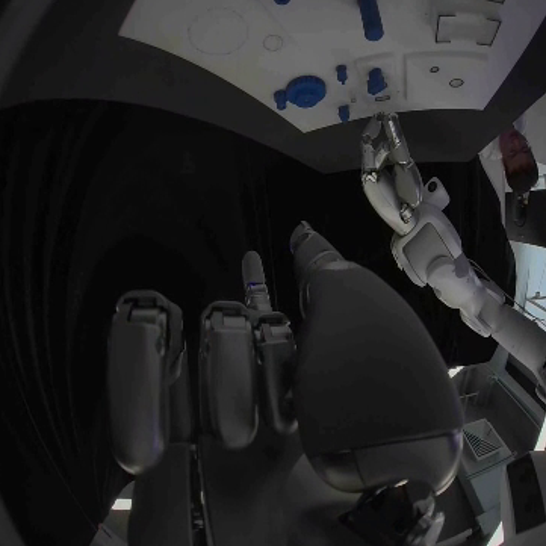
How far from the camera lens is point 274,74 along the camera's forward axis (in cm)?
23.6

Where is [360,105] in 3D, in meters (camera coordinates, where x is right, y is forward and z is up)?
(0.151, 0.304, 0.251)

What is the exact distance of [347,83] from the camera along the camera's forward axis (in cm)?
25.0

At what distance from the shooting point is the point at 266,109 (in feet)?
1.117

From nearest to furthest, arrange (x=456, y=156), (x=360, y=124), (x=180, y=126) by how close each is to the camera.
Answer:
(x=180, y=126)
(x=360, y=124)
(x=456, y=156)

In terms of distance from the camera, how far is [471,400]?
5.784 ft

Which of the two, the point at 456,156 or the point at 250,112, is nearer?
the point at 250,112

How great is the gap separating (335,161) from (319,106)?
1.383ft

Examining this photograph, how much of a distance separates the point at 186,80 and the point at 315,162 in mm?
590

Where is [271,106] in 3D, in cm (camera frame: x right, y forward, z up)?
(-0.9, 31.6, 23.4)

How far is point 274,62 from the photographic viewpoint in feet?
0.697

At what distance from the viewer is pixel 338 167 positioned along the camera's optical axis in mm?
793

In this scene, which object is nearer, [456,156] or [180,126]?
[180,126]

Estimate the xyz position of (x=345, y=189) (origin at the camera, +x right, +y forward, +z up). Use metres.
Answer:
(0.355, 0.946, 0.339)

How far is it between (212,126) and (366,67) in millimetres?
313

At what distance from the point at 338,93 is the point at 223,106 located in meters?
0.193

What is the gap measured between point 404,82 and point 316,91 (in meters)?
0.135

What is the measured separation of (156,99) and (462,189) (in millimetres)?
1473

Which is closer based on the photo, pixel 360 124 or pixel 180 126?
pixel 180 126

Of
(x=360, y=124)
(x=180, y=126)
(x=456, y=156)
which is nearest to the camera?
(x=180, y=126)

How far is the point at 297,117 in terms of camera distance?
1.193 feet

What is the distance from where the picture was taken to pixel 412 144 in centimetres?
45.7

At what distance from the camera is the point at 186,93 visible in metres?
0.252
